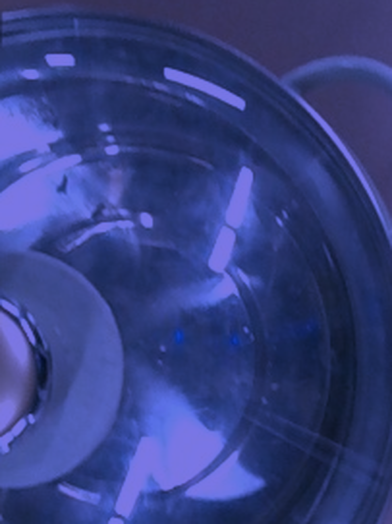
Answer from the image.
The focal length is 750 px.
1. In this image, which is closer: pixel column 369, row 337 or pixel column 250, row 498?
pixel column 369, row 337
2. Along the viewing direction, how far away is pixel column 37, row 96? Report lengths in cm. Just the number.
28.1
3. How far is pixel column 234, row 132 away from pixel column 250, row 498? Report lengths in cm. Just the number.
14.7
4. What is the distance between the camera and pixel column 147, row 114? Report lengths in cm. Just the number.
28.0
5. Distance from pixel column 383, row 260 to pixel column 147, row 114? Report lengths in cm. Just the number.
10.4
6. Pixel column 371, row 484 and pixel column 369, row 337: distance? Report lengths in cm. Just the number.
4.7
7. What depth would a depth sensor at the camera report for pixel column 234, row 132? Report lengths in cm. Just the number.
26.2
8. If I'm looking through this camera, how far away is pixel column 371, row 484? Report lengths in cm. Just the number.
23.4
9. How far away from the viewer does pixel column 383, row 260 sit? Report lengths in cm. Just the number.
23.4
